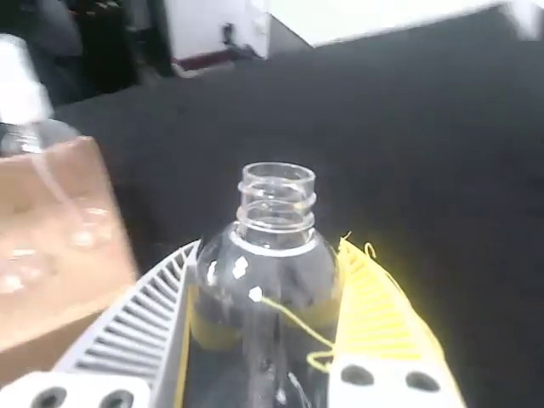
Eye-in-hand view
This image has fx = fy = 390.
Who's closer to the camera, the spot at (493, 325) or the spot at (456, 105)?
A. the spot at (456, 105)
B. the spot at (493, 325)
B. the spot at (493, 325)
Estimate how far from the lens the spot at (238, 84) is.
A. 69.4 in
B. 45.6 in
C. 19.7 in
D. 30.0 in
C. 19.7 in
For my depth test, please say which of the spot at (493, 42) and the spot at (44, 365) is the farther object.
A. the spot at (44, 365)
B. the spot at (493, 42)
B. the spot at (493, 42)
What is the distance between the camera and the spot at (384, 108)?
A. 33.7 in
B. 17.9 in
B. 17.9 in
What's the distance to the spot at (477, 42) from the camera position?
A. 38.5 in
B. 110.5 in
C. 22.7 in
D. 65.2 in
C. 22.7 in
